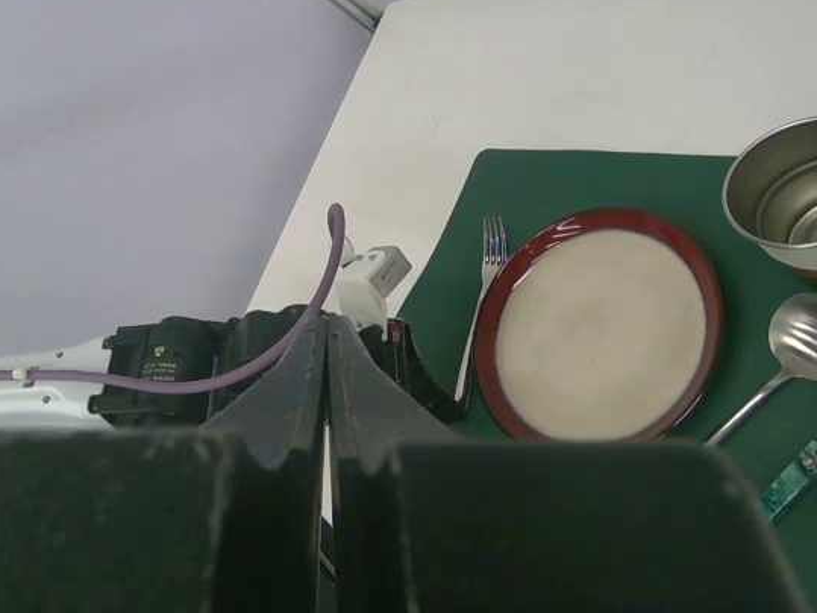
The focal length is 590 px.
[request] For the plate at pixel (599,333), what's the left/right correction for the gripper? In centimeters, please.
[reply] right: 20.3
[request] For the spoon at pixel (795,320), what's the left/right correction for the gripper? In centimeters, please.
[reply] right: 27.0
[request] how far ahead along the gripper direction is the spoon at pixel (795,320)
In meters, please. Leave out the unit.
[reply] 0.107
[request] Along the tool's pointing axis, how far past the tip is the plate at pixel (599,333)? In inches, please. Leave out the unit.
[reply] 6.2
